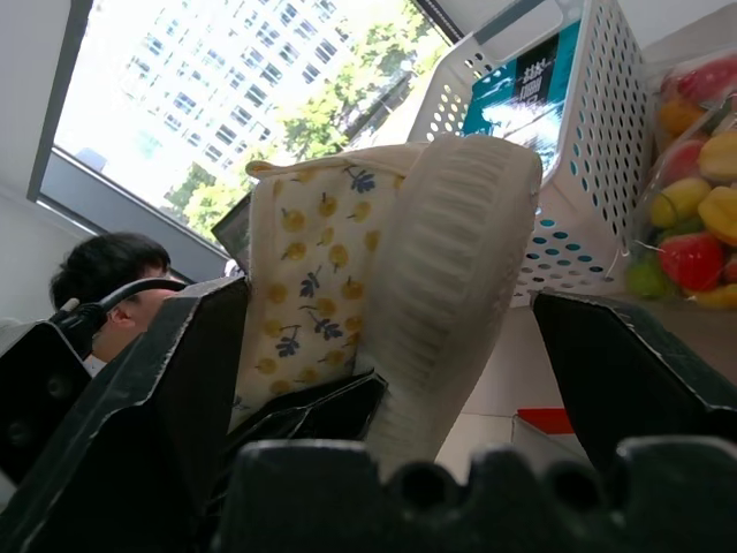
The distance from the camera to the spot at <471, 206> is 10.2 cm.
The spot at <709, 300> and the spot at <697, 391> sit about 24.8 cm from each other.
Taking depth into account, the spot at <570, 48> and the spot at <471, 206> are 36.7 cm apart.
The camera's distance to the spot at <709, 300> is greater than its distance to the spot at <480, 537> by 21.3 cm.
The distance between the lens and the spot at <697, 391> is 5.8 cm.
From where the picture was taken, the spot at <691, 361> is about 6.3 cm away.
